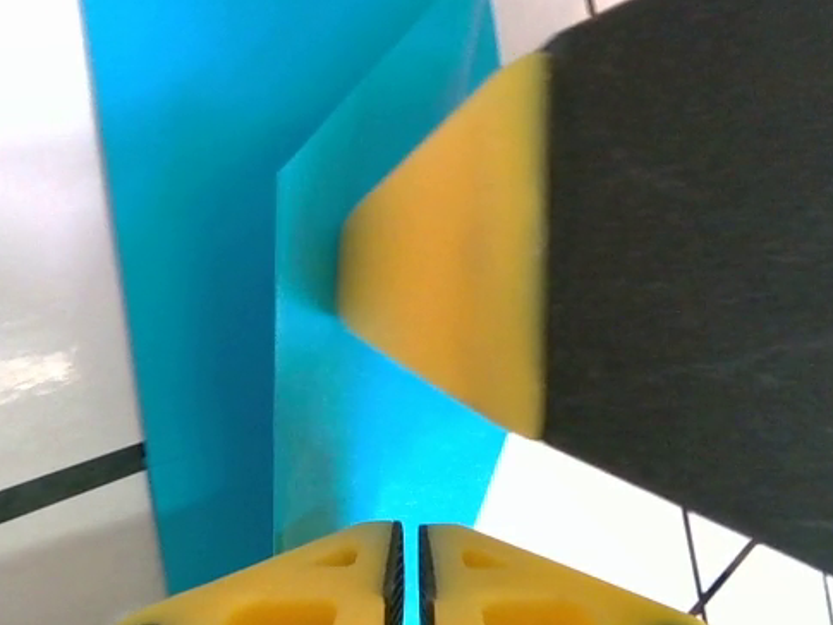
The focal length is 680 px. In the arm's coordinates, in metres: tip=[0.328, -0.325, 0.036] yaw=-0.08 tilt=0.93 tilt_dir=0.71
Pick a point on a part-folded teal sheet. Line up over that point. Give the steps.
Part-folded teal sheet: at (289, 35)
Spot straight below the gripper: (306, 530)
Error right in the image ≈ -0.007 m
Error up in the image ≈ 0.085 m
Image right, in the arm's axes = (cos(yaw), sin(yaw)) = (cos(-0.08), sin(-0.08)) = (0.997, -0.080)
Image up, in the arm's axes = (-sin(yaw), cos(yaw)) = (0.080, 0.997)
Move = error right × image right + error up × image up = -0.007 × (0.997, -0.080) + 0.085 × (0.080, 0.997) = (0.000, 0.085) m
Target = tip + move = (0.328, -0.325) + (0.000, 0.085) = (0.328, -0.240) m
Distance to move = √(0.000² + 0.085²) = 0.085 m
Lined up before the move (within 0.02 m)? 0.085 ≥ 0.02, so no
